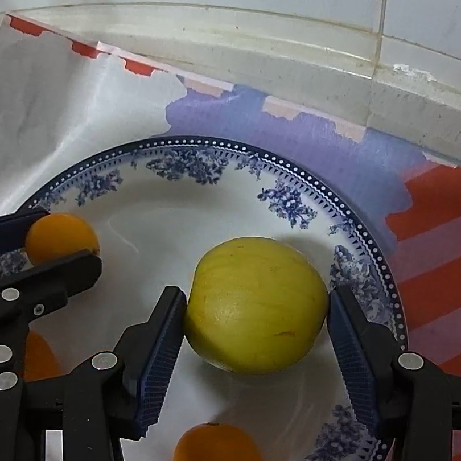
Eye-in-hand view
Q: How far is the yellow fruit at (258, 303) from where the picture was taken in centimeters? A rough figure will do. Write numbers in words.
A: Ten centimetres
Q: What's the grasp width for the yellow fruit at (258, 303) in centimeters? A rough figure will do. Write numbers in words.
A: Four centimetres
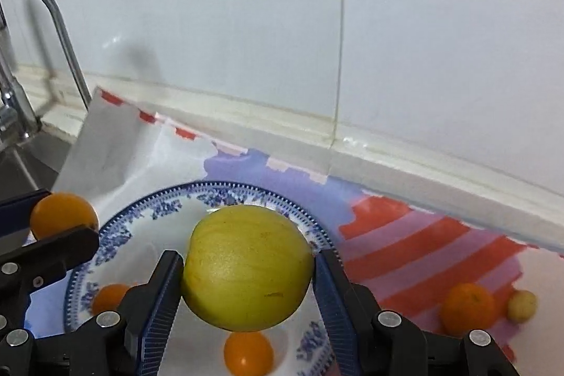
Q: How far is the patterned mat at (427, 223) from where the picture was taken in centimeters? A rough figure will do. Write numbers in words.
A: Twenty-five centimetres
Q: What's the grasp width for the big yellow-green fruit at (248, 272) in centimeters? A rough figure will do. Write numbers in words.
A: Four centimetres
